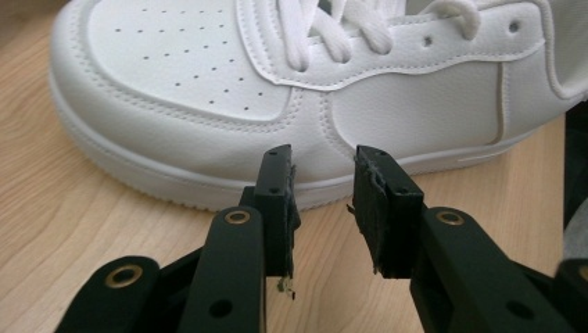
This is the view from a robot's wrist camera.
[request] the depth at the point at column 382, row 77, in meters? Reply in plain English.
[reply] The range from the camera to the point at column 382, row 77 is 0.119 m.
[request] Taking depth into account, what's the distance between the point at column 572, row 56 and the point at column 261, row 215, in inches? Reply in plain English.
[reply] The straight-line distance between the point at column 572, row 56 and the point at column 261, row 215 is 6.3 in.
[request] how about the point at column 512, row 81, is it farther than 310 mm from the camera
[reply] no
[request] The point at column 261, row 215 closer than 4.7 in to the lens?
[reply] yes
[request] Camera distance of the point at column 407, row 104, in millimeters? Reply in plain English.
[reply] The point at column 407, row 104 lies at roughly 129 mm from the camera.
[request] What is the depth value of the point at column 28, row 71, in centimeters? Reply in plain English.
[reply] The distance from the camera to the point at column 28, row 71 is 15.2 cm.
